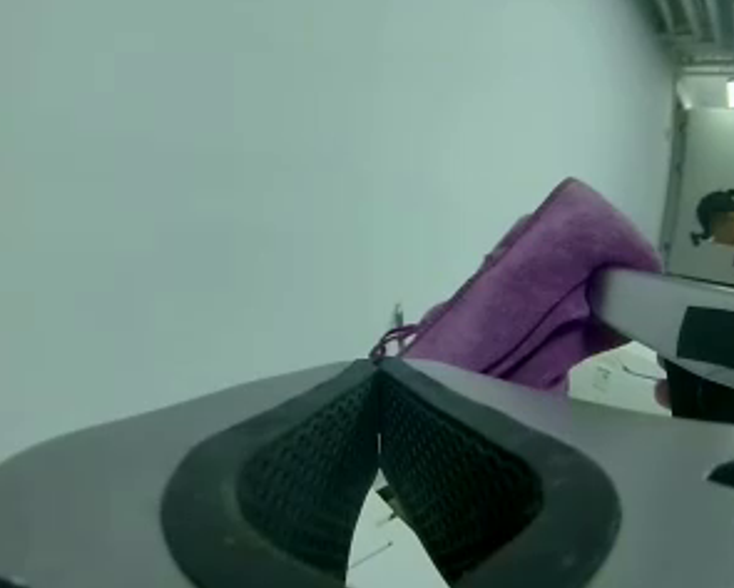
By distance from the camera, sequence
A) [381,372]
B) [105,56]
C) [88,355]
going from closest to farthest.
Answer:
[381,372] < [105,56] < [88,355]

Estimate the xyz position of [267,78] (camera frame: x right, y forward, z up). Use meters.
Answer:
(-0.195, 0.615, 0.399)

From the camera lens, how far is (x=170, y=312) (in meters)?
0.696

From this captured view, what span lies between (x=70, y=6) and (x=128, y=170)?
28.6 centimetres

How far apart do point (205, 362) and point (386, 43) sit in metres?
0.822

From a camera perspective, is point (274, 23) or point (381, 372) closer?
point (381, 372)

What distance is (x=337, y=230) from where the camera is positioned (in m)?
0.855

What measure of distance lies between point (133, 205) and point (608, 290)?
673 millimetres

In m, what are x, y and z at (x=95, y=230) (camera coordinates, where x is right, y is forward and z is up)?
(-0.458, 0.553, 0.081)

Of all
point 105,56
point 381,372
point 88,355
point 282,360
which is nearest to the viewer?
point 381,372

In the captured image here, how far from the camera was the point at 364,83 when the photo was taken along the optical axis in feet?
2.429

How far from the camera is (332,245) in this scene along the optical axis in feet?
2.835

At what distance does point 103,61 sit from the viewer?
0.439 metres

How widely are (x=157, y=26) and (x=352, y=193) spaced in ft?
1.742

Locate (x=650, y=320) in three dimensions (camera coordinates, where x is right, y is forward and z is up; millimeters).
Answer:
(126, 151, -19)

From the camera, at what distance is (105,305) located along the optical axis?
0.613 meters

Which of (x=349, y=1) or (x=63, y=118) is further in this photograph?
(x=349, y=1)

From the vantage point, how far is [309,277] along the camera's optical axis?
86.2 centimetres

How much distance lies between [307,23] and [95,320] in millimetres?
700

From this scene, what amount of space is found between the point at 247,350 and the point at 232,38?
646 millimetres

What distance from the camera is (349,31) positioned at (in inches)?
26.13

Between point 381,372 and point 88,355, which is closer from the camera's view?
point 381,372

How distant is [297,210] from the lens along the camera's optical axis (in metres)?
0.773
